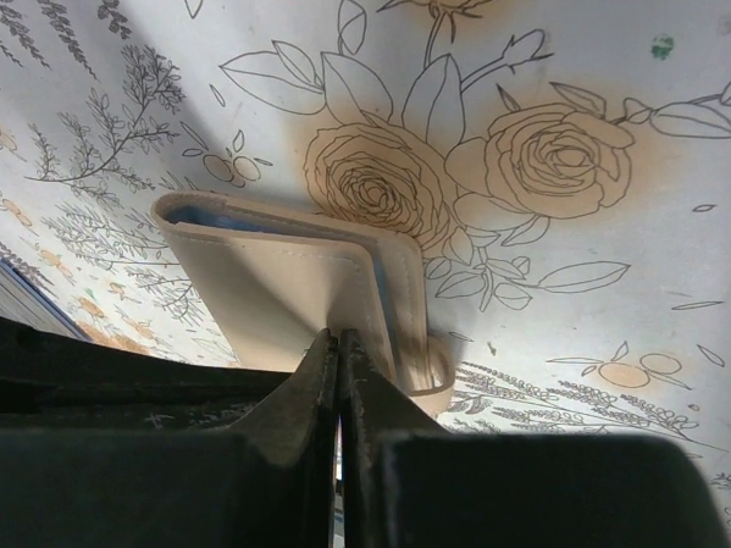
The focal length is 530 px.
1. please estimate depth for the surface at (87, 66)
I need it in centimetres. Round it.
About 13 cm.
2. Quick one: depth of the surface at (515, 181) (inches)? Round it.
I'd say 4 in.
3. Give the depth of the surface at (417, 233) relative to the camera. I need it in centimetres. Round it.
Looks like 13 cm.
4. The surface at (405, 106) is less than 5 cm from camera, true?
No
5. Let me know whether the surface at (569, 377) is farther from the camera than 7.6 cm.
Yes
